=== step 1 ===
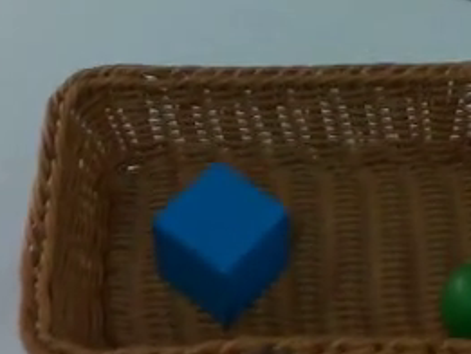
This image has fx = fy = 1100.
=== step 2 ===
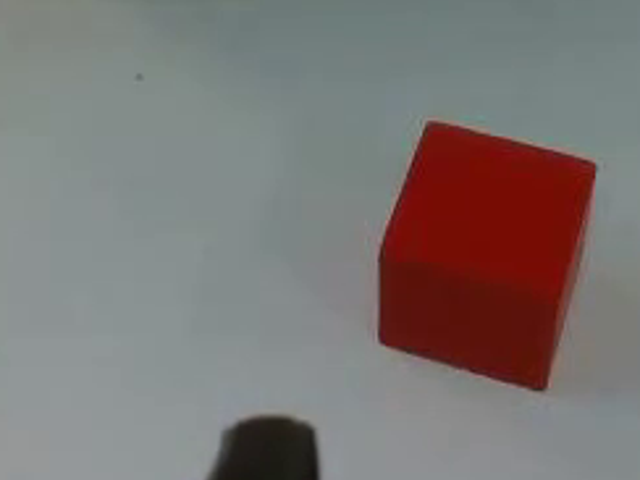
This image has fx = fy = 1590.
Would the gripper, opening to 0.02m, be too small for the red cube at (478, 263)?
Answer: Yep.
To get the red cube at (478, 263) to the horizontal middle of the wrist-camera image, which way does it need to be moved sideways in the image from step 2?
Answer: left
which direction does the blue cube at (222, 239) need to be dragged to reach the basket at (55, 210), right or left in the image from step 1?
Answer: left
